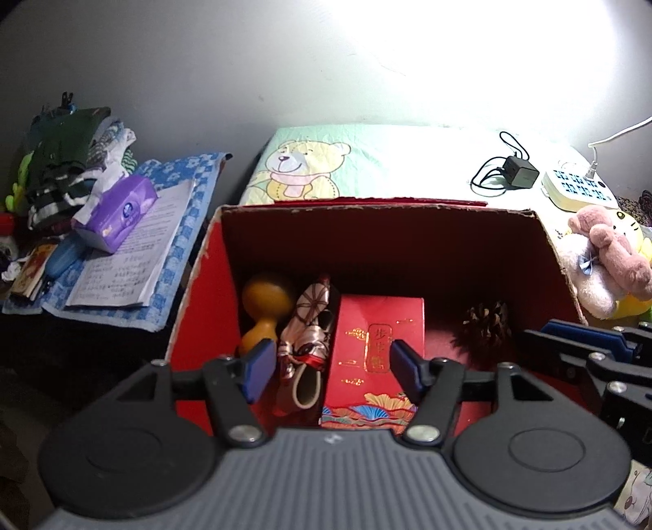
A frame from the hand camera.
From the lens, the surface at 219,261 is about 253 millimeters away.
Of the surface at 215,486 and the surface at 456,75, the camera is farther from the surface at 456,75.
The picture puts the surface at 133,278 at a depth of 390 millimeters.
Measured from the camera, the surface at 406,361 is 117 millimeters away.
